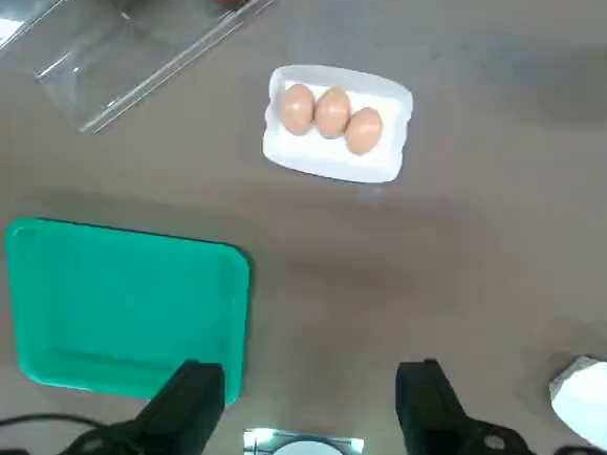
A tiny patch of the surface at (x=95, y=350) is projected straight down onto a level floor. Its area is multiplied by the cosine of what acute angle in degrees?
2 deg
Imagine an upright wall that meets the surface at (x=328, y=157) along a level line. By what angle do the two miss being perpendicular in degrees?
5 deg
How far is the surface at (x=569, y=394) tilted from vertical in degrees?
69 deg
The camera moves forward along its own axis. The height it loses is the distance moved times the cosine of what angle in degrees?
17 deg
